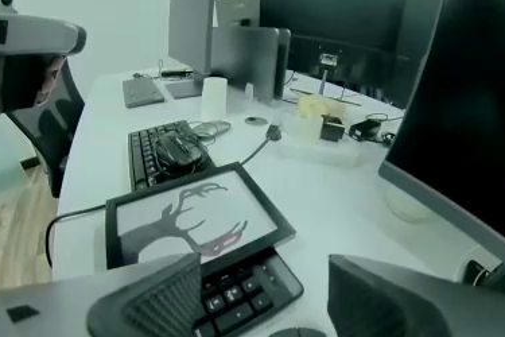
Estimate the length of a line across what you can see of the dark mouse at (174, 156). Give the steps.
True span ~ 5.7 cm
Endpoints: (167, 169), (185, 139)
Apparent span = sqrt((185 - 167)**2 + (169 - 139)**2) = 35 px
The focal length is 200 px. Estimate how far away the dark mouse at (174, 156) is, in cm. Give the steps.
Depth = focal length * true span / apparent span = 200 * 5.7 / 35 = 32.6 cm
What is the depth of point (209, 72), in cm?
55.1
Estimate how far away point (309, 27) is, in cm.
67.3
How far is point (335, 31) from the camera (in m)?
0.641
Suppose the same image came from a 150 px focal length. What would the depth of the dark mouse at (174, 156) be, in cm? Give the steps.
Depth = focal length * true span / apparent span = 150 * 5.7 / 35 = 24.4 cm
